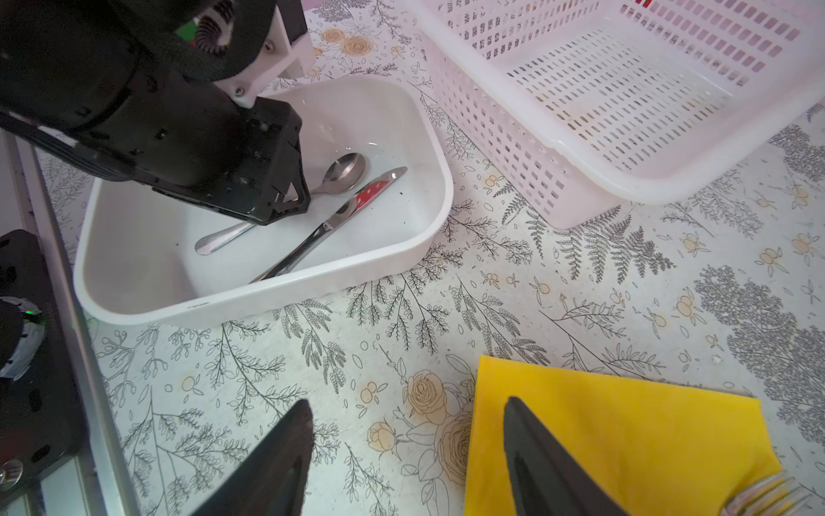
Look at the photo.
What is the distance between the camera and the yellow paper napkin at x=603, y=425? -> About 19.4cm
In image space from the wrist cam, does the gripper go up or down toward the yellow paper napkin at x=603, y=425? -> Down
The yellow paper napkin at x=603, y=425 - right of the hand or not? -> Yes
